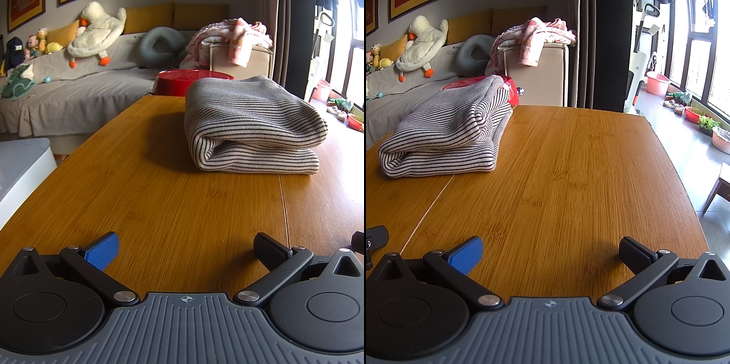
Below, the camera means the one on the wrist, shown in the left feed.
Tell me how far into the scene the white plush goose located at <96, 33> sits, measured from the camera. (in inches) The white plush goose located at <96, 33> sits about 47.2 inches away.
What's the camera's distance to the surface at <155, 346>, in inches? I'd say 1.6 inches.
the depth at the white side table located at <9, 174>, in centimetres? The camera is 44.3 centimetres from the white side table located at <9, 174>.
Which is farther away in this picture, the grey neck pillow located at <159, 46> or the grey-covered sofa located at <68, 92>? Looks like the grey neck pillow.
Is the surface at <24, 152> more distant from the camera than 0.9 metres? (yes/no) No.
